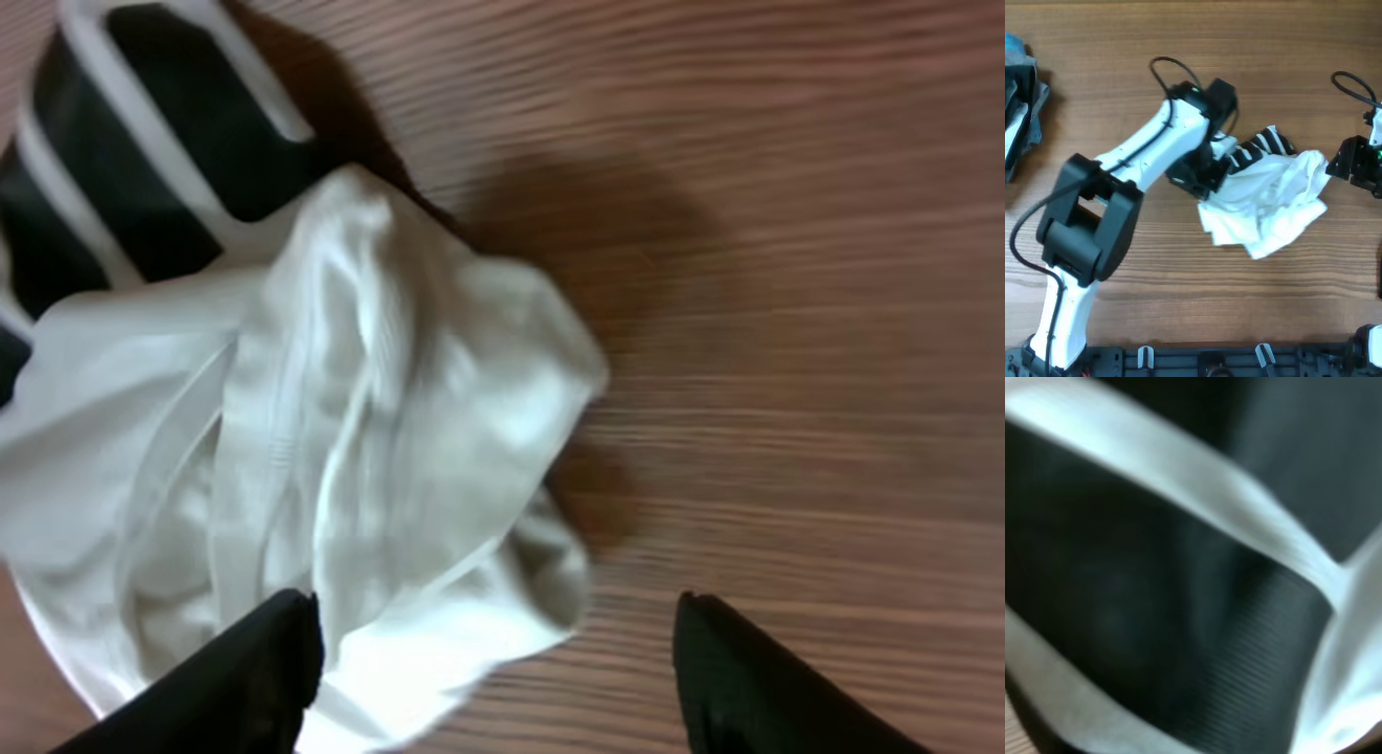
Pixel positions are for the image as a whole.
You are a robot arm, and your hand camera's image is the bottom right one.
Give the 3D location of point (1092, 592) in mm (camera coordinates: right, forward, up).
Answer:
(-31, 101, -8)

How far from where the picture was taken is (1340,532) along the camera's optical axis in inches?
5.53

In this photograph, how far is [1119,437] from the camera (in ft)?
0.277

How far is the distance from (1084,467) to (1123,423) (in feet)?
0.049

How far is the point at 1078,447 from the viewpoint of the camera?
0.269 ft

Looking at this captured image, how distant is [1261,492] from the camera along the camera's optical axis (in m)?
0.111

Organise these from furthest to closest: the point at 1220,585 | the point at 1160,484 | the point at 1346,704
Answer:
the point at 1346,704
the point at 1220,585
the point at 1160,484

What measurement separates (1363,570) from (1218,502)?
3.49 inches

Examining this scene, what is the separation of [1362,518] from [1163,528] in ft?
0.272

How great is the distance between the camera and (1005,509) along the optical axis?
0.082m

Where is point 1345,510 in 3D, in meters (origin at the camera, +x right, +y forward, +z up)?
(0.054, 0.134, 0.020)

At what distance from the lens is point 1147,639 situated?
0.358 ft

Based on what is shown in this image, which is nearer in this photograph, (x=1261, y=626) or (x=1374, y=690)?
(x=1261, y=626)

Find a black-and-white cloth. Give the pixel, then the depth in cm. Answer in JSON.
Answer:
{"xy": [1147, 628], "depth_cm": 10.9}

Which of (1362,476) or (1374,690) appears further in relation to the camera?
(1374,690)

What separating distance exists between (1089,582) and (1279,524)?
67 millimetres

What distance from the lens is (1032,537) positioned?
0.291ft

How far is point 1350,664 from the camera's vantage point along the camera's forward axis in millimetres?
197
